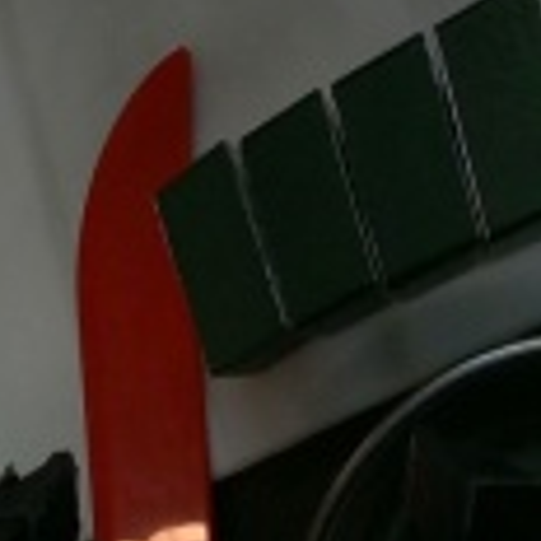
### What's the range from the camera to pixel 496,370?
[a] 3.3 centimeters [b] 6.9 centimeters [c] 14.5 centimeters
[c]

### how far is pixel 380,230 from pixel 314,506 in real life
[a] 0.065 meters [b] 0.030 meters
[a]

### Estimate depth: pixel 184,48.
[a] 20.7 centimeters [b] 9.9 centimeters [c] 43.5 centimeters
[a]

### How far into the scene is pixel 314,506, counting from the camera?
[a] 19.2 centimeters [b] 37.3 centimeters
[a]

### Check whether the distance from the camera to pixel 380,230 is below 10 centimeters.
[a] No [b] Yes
[a]

